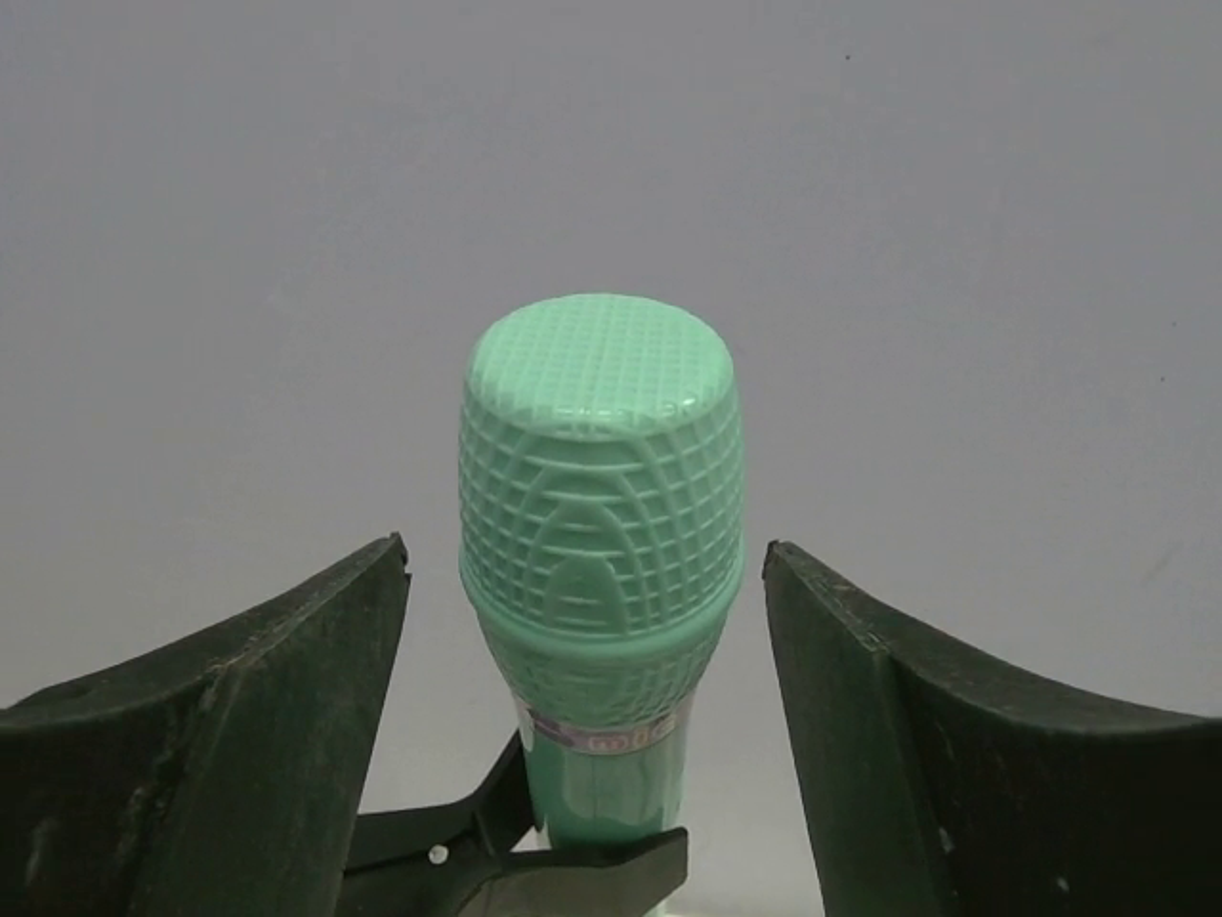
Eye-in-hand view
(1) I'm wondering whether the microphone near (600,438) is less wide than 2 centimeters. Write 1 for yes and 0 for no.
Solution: 0
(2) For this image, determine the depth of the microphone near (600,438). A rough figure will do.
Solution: Roughly 4 inches.
